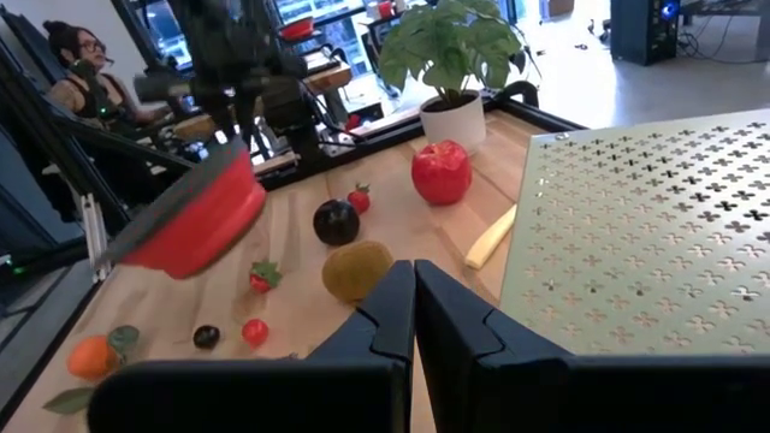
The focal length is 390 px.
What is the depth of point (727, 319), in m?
0.13
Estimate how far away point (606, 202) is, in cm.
19.7
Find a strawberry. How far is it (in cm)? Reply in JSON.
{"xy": [262, 277], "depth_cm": 44.5}
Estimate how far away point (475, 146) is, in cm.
59.5
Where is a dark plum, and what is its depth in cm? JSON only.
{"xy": [335, 223], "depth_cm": 47.7}
